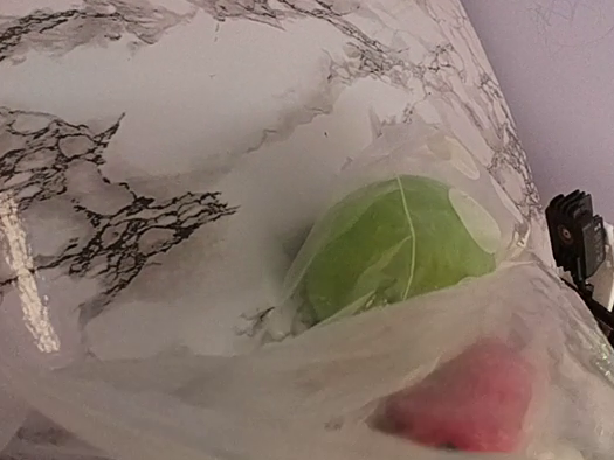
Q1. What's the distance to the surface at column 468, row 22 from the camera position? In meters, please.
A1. 0.539

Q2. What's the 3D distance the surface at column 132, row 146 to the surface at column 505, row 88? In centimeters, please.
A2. 63.4

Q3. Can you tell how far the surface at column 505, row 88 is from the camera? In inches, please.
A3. 22.9

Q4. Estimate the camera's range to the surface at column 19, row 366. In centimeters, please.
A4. 8.9

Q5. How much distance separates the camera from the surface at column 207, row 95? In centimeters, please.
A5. 16.1

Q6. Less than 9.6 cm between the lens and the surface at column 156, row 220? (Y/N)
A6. N

